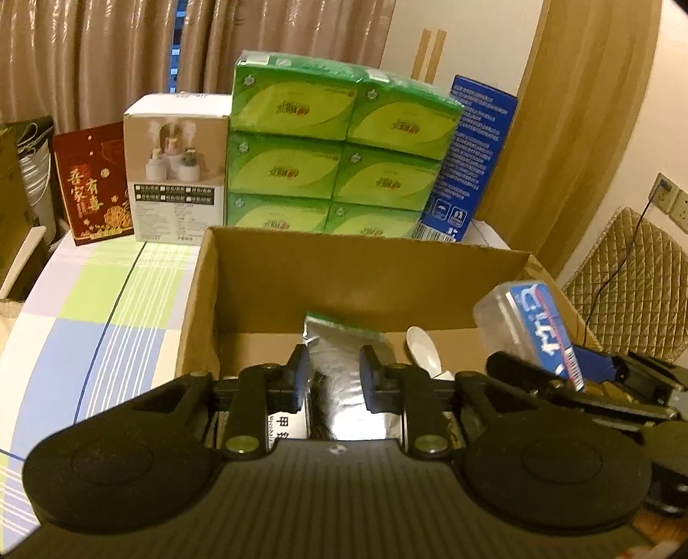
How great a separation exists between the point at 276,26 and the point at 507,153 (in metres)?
0.972

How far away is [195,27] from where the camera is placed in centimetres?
79.2

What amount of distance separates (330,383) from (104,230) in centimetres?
36.7

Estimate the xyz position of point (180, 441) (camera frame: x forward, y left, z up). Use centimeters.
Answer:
(5.6, 3.4, -3.4)

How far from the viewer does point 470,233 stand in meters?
0.607

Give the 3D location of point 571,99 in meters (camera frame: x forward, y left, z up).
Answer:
(0.493, -0.503, 0.392)

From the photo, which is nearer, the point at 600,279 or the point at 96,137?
the point at 96,137

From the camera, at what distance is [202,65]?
3.047 feet

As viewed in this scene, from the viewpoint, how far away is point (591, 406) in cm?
9.5

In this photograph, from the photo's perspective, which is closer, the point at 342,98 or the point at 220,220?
the point at 342,98

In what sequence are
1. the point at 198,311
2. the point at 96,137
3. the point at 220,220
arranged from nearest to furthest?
the point at 198,311
the point at 96,137
the point at 220,220

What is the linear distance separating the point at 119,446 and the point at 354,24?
1399 mm

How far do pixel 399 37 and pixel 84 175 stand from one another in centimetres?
108.9

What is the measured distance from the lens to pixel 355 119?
0.331m

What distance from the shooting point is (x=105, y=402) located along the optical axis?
220 millimetres

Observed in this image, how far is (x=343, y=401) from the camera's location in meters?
0.243

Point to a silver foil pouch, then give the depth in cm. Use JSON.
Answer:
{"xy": [339, 358], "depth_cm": 27.1}

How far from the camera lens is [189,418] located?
68mm
